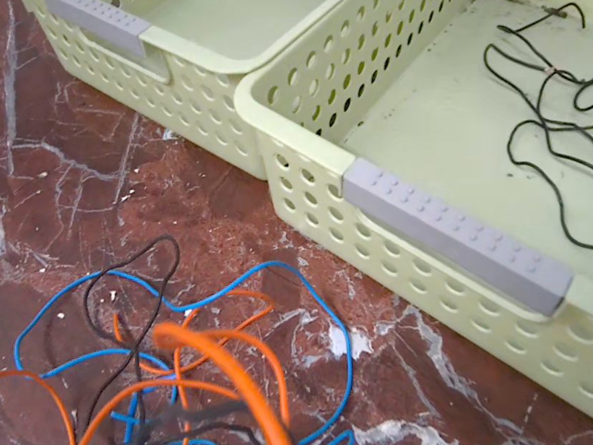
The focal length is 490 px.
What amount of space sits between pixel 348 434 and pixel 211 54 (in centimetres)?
16.4

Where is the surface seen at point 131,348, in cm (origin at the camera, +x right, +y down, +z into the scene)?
(-7.7, 5.5, 23.4)

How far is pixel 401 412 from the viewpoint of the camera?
20.9cm

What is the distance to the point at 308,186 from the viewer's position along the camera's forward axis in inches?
8.68

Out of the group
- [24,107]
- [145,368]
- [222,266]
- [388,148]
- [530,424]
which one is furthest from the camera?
[24,107]

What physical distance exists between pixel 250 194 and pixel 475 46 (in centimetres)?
19.5

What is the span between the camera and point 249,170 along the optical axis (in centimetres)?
28.1

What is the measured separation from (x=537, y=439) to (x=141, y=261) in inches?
7.92

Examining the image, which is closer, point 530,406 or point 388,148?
point 530,406

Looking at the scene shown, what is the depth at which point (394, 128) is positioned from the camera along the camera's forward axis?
0.301 m

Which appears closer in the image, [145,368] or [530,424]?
[530,424]

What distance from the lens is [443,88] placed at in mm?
320

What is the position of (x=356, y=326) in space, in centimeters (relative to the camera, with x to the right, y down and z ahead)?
(2.9, 4.6, 23.2)

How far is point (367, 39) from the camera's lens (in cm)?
27.1

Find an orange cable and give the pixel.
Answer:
[225, 361]

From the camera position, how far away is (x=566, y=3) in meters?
0.351

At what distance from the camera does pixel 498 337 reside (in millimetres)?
203

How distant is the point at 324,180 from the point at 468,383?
0.104m
